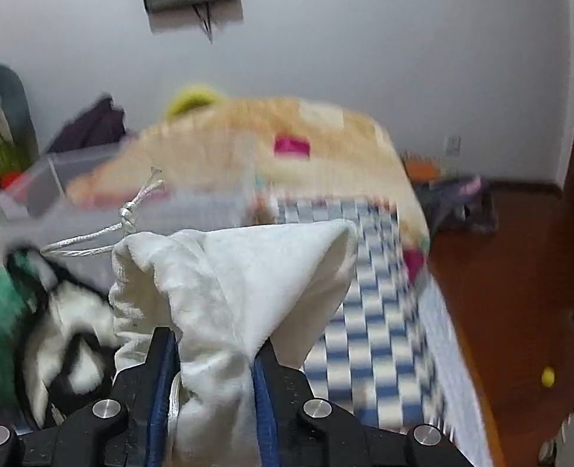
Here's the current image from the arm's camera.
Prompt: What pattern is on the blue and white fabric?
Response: It has a checkered pattern.

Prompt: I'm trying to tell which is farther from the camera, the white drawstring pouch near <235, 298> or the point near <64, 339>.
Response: the point near <64, 339>

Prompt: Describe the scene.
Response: Dark gripper fingers hold a white cloth item with a knotted cord in an indoor room. Behind it are a checkered fabric, a peach-colored cloth and a pale translucent bin. A plain light wall and a reddish-brown floor are visible in the background.

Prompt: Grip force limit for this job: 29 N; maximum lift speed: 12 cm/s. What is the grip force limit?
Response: The grip force limit is 29 N.

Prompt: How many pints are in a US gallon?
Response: 8 pints

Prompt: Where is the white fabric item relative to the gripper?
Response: It is between the gripper's dark fingers.

